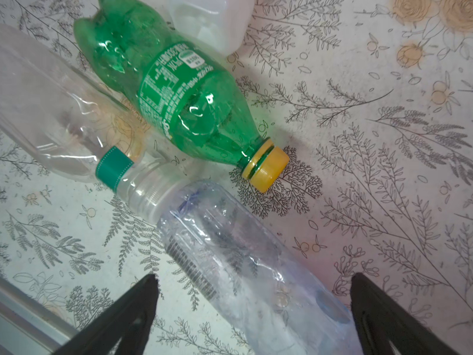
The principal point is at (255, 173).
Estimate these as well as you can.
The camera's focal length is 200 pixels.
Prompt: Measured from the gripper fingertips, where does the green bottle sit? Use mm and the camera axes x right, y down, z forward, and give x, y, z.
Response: (-38, -92, 18)

